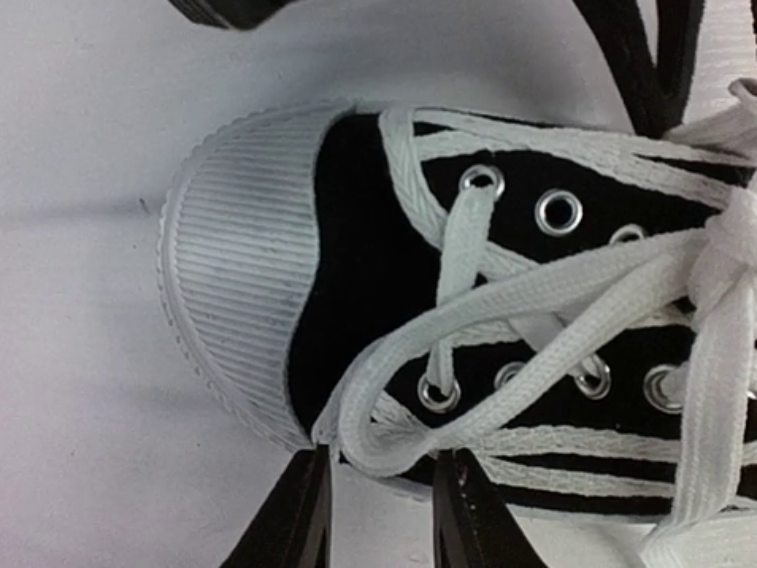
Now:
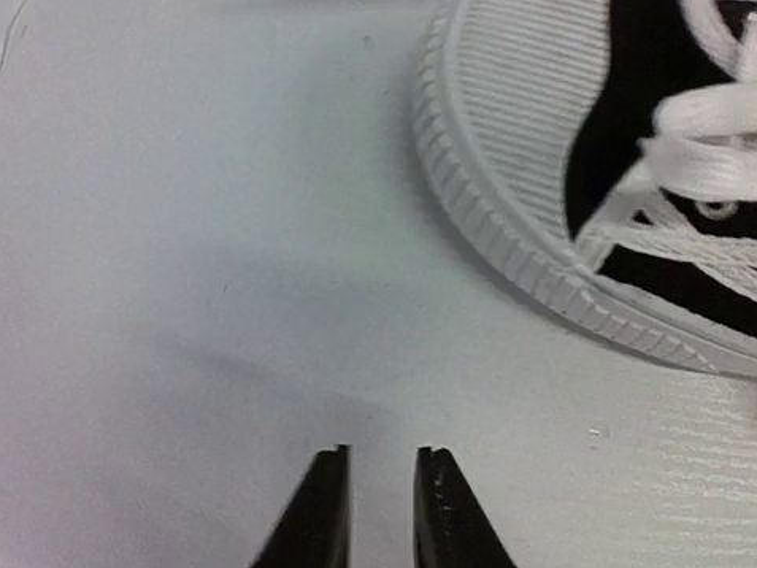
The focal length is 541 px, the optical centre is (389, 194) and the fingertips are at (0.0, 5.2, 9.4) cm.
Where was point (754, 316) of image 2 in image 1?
[505, 492]
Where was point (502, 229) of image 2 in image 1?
[247, 427]
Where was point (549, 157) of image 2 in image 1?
[270, 363]
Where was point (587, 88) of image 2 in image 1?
[299, 283]
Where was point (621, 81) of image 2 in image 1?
[333, 269]
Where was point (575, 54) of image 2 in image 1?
[284, 247]
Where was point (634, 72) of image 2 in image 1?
[346, 257]
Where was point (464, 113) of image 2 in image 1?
[191, 320]
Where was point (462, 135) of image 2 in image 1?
[195, 341]
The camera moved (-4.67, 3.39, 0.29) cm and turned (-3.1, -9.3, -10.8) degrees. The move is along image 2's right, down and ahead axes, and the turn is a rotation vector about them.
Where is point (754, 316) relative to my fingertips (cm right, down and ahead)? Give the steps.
Same point in image 1: (505, 492)
Lens distortion: too large to triangulate
Depth by eye ~ 9.0 cm
Right of the camera ~ 7.4 cm
Down from the camera ~ 2.5 cm
Offset = (right, down, depth) - fingertips = (7.4, 2.5, 9.0) - (0.0, 5.2, 9.4) = (7.4, -2.7, -0.4) cm
Between the fingers? no
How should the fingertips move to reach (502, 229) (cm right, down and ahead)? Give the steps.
Same point in image 1: (247, 427)
Lens distortion: too large to triangulate
Depth by eye ~ 11.6 cm
Right of the camera = (x - centre x) * depth / focal length = (502 - 389) * 11.6 / 541 = 2.4 cm
Down from the camera = (y - centre y) * depth / focal length = (229 - 194) * 11.6 / 541 = 0.8 cm
Offset = (right, down, depth) - fingertips = (2.4, 0.8, 11.6) - (0.0, 5.2, 9.4) = (2.4, -4.4, 2.2) cm
Between the fingers? no
